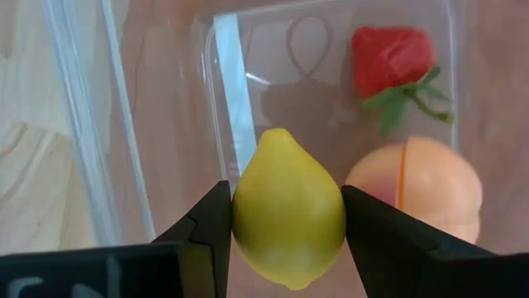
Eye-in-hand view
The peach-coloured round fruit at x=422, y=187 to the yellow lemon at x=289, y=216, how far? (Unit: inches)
I'd say 2.2 inches.
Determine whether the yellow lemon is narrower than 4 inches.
Yes
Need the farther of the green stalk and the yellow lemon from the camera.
The green stalk sits farther back.
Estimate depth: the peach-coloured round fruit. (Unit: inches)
About 4.0 inches.
